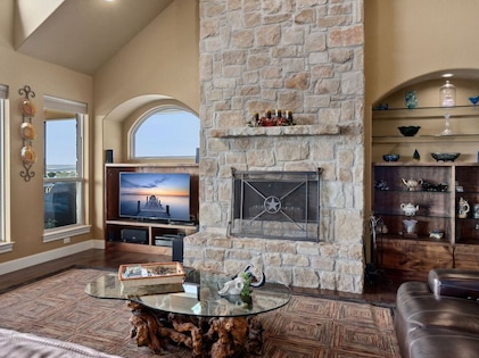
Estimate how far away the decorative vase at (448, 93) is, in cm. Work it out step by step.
Edge pixels: (448, 79), (448, 107)
Actual span ≈ 31.3 cm
Apparent span = 107 - 79 = 28 px
Focal length ≈ 380 px
Distance from the camera = focal length × actual span / apparent span = 380 × 31.3 / 28 = 424.8 cm
